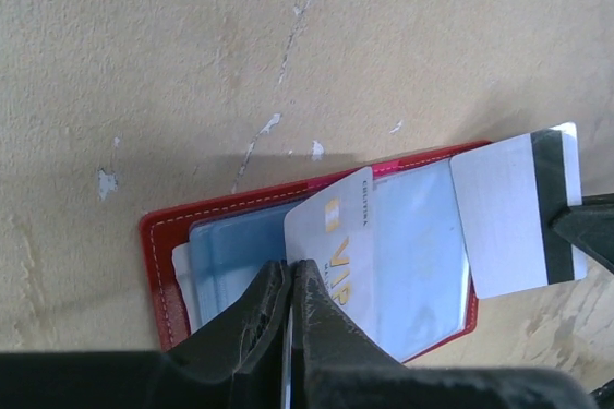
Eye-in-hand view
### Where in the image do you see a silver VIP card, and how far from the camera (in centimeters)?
(339, 242), 17.2 cm

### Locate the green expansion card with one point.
Green expansion card not visible

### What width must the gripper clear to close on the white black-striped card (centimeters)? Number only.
5.3

